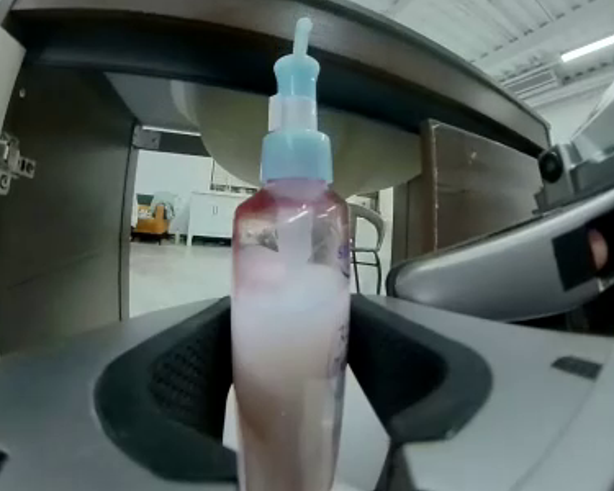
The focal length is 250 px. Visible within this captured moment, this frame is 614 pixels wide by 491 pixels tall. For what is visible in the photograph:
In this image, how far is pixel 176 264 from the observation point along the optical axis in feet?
7.27

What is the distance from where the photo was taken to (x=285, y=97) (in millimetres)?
80

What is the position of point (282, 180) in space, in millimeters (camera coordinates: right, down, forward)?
(-8, -21, 80)

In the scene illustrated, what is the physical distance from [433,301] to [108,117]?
1.525ft

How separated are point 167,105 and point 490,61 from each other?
13.623ft

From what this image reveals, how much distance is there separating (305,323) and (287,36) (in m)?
0.18

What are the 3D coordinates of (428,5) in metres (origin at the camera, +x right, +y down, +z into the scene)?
(1.424, -2.475, 1.737)

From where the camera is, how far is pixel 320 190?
8.1 centimetres

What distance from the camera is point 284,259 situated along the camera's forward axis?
2.95 inches

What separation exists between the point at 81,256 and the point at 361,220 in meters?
1.67

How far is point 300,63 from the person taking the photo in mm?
79

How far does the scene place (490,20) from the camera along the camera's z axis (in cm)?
175.0

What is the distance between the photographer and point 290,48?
0.451 ft

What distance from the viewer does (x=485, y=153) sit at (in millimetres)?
242

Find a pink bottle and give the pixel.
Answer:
(292, 333)

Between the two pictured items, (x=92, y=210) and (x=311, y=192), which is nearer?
(x=311, y=192)

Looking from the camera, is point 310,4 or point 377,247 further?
point 377,247

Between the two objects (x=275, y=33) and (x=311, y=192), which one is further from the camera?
(x=275, y=33)
